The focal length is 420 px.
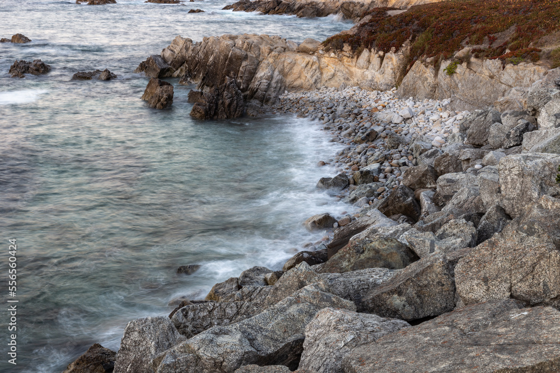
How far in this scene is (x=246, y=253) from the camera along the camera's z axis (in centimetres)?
1502

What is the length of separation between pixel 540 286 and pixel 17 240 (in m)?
16.9

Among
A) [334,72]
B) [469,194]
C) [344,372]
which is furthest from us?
[334,72]

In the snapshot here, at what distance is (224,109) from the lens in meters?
30.5

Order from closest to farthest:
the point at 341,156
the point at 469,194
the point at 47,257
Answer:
1. the point at 469,194
2. the point at 47,257
3. the point at 341,156

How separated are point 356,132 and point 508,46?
362 inches

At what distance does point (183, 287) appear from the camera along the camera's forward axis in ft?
43.7

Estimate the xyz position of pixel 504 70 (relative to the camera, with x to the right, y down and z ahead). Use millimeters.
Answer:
(11428, -5892, 21391)

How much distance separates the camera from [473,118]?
63.4 feet

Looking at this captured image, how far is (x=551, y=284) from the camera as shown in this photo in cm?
621

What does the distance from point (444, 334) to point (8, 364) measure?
1060 cm

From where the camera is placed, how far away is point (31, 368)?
10375mm

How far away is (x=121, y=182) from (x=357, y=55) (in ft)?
62.5

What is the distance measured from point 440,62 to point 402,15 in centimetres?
843

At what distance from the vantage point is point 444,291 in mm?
7523

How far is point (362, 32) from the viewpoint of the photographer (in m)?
31.2

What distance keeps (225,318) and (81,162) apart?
57.9 ft

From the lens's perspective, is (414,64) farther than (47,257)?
Yes

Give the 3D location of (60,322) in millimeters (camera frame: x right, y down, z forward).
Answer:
(-6255, 3899, 12008)

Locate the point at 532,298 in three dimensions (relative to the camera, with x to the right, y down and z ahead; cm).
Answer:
(377, 167, 628)

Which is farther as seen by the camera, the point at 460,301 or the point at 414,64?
the point at 414,64

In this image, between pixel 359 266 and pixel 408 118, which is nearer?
pixel 359 266

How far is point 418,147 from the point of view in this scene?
19.8 meters
